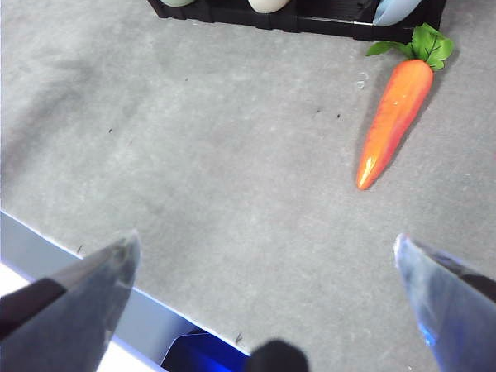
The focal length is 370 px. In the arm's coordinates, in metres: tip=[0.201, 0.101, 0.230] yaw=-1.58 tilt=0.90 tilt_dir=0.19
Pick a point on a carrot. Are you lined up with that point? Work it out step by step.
Carrot: at (396, 124)
Spot straight below the gripper: (329, 325)
Error right in the image ≈ 0.079 m
Error up in the image ≈ 0.173 m
Image right, in the arm's axes = (cos(yaw), sin(yaw)) = (cos(-1.58), sin(-1.58)) = (-0.009, -1.000)
Image up, in the arm's axes = (-sin(yaw), cos(yaw)) = (1.000, -0.009)
Move = error right × image right + error up × image up = 0.079 × (-0.009, -1.000) + 0.173 × (1.000, -0.009) = (0.172, -0.081) m
New position = tip + move = (0.201, 0.101) + (0.172, -0.081) = (0.373, 0.020) m
Length of the move = √(0.172² + (-0.081)²) = 0.190 m
Lined up (within 0.02 m)? 0.190 ≥ 0.02, so no
